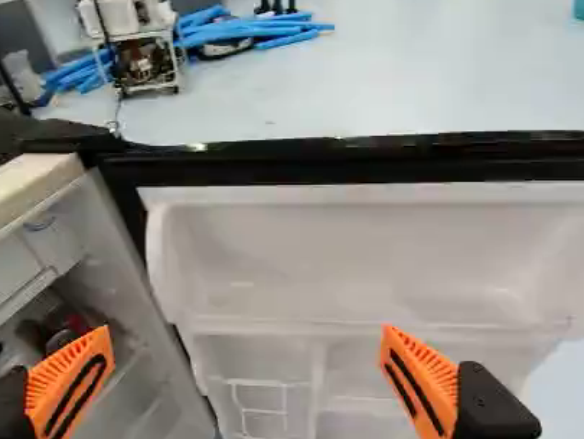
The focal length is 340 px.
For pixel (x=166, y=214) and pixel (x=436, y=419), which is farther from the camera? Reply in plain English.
Of pixel (x=166, y=214) and pixel (x=436, y=419), the one with the larger depth is pixel (x=166, y=214).
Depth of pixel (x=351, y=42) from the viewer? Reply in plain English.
By my estimate, pixel (x=351, y=42) is 10.6 feet from the camera.
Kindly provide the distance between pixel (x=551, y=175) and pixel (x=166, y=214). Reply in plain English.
Measured in 3D, the distance from pixel (x=551, y=175) to pixel (x=166, y=214) is 1.0 feet.
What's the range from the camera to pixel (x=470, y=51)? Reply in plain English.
Pixel (x=470, y=51) sits 9.6 feet from the camera.
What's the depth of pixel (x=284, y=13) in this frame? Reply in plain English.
From where the picture was taken, pixel (x=284, y=13) is about 11.6 feet away.
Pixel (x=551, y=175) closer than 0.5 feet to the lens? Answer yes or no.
No
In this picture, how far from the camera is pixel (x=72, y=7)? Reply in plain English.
The scene depth at pixel (x=72, y=7) is 8.6 feet.
